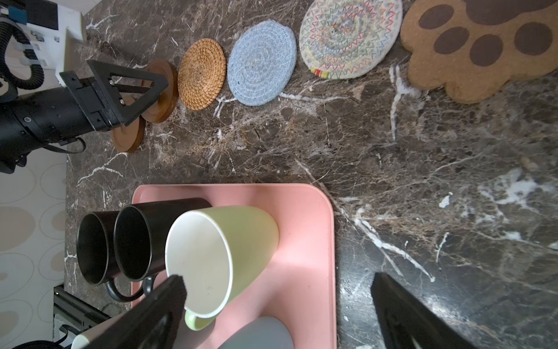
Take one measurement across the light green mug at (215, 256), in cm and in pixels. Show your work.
Actual span ≈ 8.4 cm
Endpoints: (177, 218), (245, 287)
Apparent span = sqrt((245 - 177)^2 + (287 - 218)^2) = 97 px
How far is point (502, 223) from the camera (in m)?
0.158
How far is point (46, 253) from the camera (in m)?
0.563
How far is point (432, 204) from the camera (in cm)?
17.9
